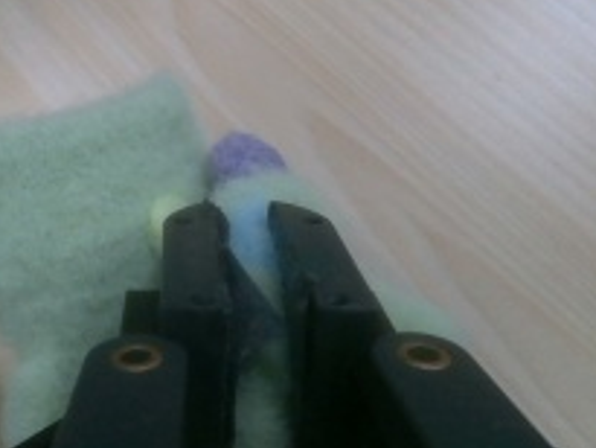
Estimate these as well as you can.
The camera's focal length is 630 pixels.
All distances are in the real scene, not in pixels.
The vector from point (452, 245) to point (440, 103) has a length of 54 mm.
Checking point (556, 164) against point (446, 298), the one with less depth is point (446, 298).
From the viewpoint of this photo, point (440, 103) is 226 mm away.
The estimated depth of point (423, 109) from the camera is 224 mm.
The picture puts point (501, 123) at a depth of 228 mm.
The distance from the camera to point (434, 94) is 228 mm.
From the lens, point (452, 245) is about 202 mm away.
